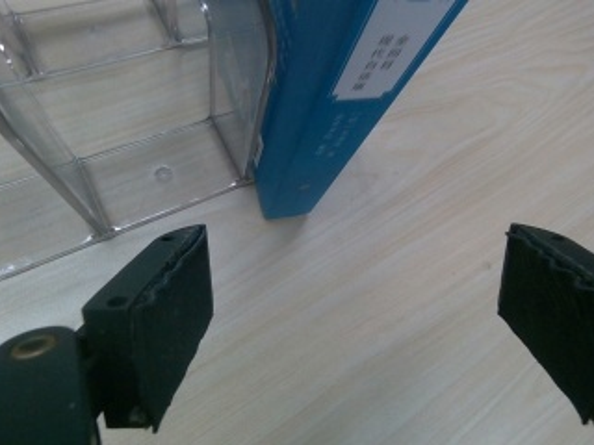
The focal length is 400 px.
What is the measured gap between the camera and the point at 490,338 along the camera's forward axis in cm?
24.2

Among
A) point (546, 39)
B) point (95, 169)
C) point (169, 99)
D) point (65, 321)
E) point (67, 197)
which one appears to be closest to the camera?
point (67, 197)

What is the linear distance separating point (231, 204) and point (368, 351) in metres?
0.11

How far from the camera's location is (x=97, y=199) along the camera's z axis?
0.22 metres

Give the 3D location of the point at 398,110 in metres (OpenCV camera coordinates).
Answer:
(0.070, -0.078, 0.276)

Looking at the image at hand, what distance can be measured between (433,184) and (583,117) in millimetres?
165

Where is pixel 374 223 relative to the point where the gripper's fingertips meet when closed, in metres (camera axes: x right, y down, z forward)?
(0.032, -0.007, 0.135)

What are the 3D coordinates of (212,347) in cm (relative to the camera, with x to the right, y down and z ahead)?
(-4.3, 6.4, 20.9)

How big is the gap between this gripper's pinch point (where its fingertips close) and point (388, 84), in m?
0.06

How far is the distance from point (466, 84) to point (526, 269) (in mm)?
255

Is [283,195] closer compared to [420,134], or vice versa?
[283,195]

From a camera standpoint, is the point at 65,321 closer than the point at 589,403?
No

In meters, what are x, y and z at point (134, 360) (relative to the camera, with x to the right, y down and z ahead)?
(-0.026, 0.022, 0.065)

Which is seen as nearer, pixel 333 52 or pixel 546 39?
pixel 333 52

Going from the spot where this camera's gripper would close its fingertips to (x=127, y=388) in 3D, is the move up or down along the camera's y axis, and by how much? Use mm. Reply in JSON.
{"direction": "down", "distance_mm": 19}

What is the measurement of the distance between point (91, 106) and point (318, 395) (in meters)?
0.20

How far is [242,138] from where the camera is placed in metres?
0.21

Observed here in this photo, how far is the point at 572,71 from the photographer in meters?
0.33

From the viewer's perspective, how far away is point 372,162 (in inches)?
10.22

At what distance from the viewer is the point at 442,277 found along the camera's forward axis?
247mm

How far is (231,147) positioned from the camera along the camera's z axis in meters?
0.23

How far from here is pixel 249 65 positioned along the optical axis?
0.529ft

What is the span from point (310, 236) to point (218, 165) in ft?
0.22

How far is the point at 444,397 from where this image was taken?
0.23 metres

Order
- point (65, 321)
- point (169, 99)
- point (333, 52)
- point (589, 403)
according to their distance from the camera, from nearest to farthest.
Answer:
point (589, 403) → point (333, 52) → point (65, 321) → point (169, 99)

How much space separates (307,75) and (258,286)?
0.12 m

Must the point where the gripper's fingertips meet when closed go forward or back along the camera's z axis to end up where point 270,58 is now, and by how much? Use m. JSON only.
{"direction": "forward", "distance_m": 0.030}
